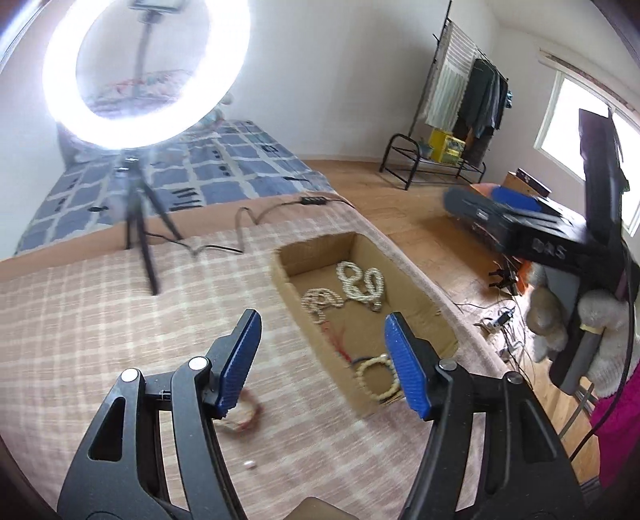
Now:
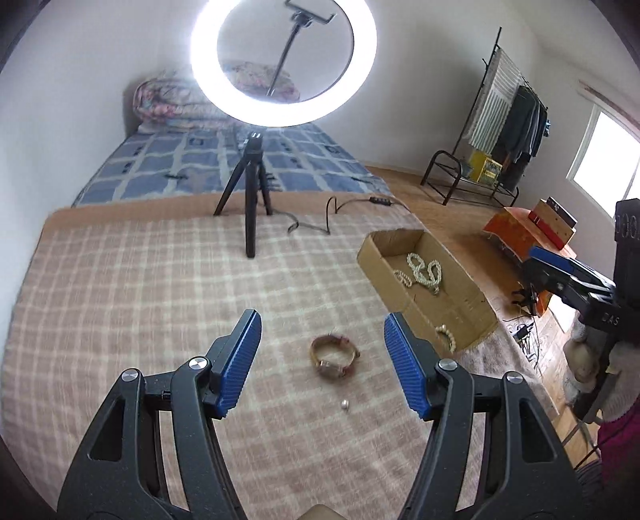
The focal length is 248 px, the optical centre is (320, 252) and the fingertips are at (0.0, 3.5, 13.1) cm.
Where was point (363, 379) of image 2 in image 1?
[271, 435]
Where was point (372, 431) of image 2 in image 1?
[285, 493]
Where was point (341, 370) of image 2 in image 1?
[239, 427]
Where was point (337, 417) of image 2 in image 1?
[242, 476]
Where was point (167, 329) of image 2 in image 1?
[78, 381]
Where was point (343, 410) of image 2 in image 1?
[248, 470]
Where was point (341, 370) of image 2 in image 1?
[238, 427]
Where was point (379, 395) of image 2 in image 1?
[293, 452]
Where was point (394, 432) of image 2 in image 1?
[315, 492]
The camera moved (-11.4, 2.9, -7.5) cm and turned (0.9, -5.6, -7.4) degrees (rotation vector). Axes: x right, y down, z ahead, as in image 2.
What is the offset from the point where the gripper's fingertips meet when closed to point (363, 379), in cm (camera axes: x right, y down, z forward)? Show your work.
Match in image 1: (271, 435)
Lens distortion: too large to triangulate
Estimated depth ≈ 28.8 cm
Right of the camera ≈ 5.6 cm
Down from the camera ≈ 16.6 cm
From the fingertips = (right, down, depth) − fingertips = (5.6, 16.6, 28.8) − (0.0, 3.5, 13.1) = (5.6, 13.1, 15.7) cm
Between the fingers? no
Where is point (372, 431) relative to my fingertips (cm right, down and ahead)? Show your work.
Match in image 1: (285, 493)
Lens distortion: too large to triangulate
Estimated depth ≈ 23.5 cm
Right of the camera ≈ 6.2 cm
Down from the camera ≈ 21.6 cm
From the fingertips = (right, down, depth) − fingertips = (6.2, 21.6, 23.5) − (0.0, 3.5, 13.1) = (6.2, 18.1, 10.4) cm
Between the fingers? no
